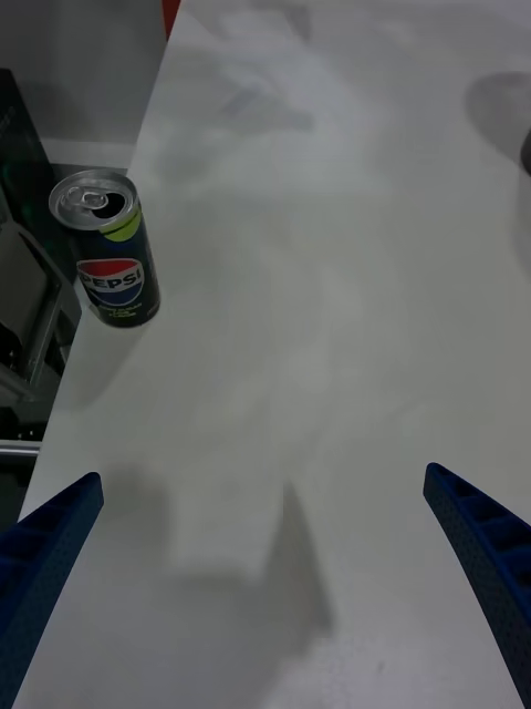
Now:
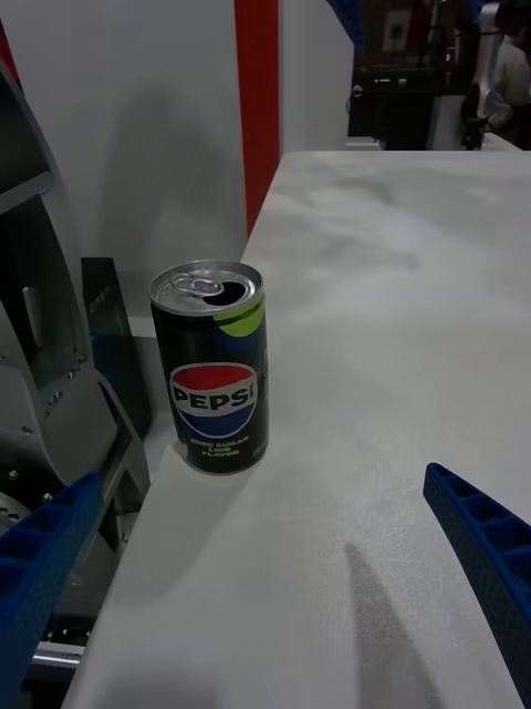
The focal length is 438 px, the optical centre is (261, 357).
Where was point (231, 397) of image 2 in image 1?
[123, 279]
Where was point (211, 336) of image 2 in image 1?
[101, 242]
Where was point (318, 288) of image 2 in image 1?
[215, 153]
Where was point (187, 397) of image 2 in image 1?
[91, 280]
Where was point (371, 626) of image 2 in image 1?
[215, 417]
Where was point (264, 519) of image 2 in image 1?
[155, 357]
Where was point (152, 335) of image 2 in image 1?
[70, 162]
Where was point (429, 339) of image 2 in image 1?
[301, 211]
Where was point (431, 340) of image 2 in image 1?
[302, 212]
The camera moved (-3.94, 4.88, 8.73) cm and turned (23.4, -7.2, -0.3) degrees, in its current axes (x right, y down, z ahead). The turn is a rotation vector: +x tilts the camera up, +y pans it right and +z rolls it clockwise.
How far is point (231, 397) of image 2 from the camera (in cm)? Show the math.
In image 1: (123, 279)
Lens distortion: small
Without the rotation = (123, 279) rotated by (-23.4, 7.2, 0.3) degrees = (181, 460)
Shift in y = 460 - 397 = 63 px
Pixels from centre = 460 - 357 = 103 px
Depth = (focal length · move down - pixels from centre · move ahead) / shift = (438 · 4.88 - 103 · 8.73) / 63 = (2137.44 - 899.19) / 63 = 1238.25 / 63 = 19.7 cm
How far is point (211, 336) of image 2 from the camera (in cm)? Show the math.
In image 1: (101, 242)
Lens distortion: small
Without the rotation = (101, 242) rotated by (-23.4, 7.2, 0.3) degrees = (164, 424)
Shift in y = 424 - 336 = 88 px
Pixels from centre = 424 - 357 = 67 px
Depth = (focal length · move down - pixels from centre · move ahead) / shift = (438 · 4.88 - 67 · 8.73) / 88 = (2137.44 - 584.91) / 88 = 1552.53 / 88 = 17.6 cm
